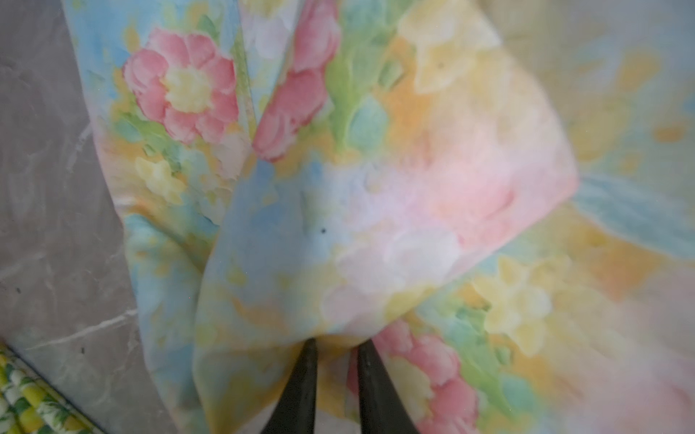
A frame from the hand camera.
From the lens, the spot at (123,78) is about 11.0 cm away.
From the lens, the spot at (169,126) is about 11.5 cm away.
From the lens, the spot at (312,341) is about 8.6 cm away.
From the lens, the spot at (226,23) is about 10.0 cm away.
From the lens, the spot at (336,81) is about 6.3 cm away.
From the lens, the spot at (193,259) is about 12.7 cm away.
